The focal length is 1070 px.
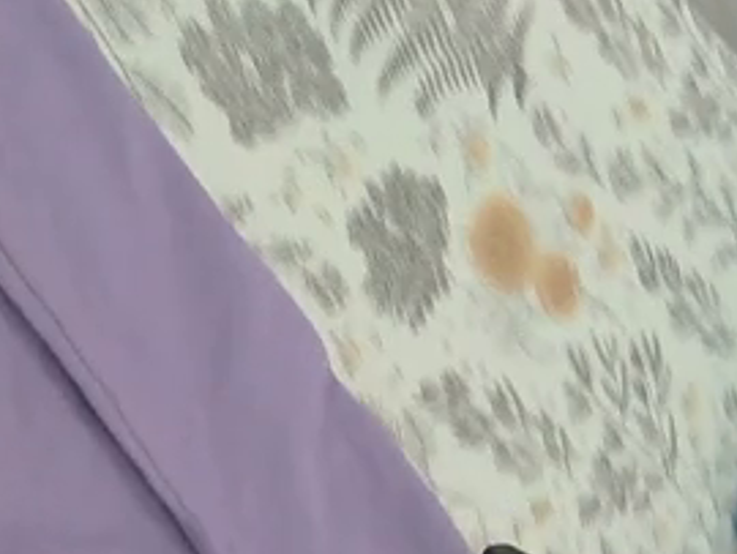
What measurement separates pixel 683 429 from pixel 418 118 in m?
0.228

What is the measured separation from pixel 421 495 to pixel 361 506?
3.3 centimetres

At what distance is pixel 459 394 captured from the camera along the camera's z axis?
0.453 m

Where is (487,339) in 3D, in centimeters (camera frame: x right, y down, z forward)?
(4.8, 2.7, 46.7)

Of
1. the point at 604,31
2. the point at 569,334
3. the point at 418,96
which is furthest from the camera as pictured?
the point at 604,31

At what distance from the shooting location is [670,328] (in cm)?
56.5

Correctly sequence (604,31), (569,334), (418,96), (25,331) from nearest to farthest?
(25,331)
(418,96)
(569,334)
(604,31)

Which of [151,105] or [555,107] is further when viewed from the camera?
[555,107]

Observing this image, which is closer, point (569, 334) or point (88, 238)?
point (88, 238)

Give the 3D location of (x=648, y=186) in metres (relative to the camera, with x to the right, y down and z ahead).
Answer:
(0.131, -0.041, 0.559)

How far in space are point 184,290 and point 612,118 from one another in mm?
262

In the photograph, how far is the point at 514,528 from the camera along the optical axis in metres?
0.470

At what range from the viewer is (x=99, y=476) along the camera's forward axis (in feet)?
1.080

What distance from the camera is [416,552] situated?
426 mm

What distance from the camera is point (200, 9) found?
14.86 inches

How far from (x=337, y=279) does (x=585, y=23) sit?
20.0 cm

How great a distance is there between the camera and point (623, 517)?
52.6 centimetres

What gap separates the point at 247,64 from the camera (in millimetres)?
389

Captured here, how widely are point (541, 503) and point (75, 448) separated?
23.7 centimetres

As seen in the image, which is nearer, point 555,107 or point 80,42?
point 80,42

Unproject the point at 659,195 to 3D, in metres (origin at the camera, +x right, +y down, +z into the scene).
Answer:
(0.138, -0.037, 0.567)

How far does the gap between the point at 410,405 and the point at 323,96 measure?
0.123m

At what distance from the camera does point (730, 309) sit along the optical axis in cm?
60.6
